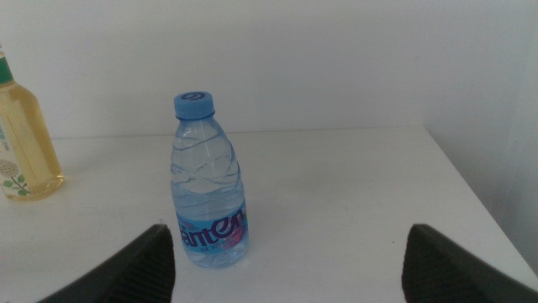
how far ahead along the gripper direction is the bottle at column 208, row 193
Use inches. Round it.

About 8 inches.

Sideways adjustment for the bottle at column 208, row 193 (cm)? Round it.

6 centimetres to the left.

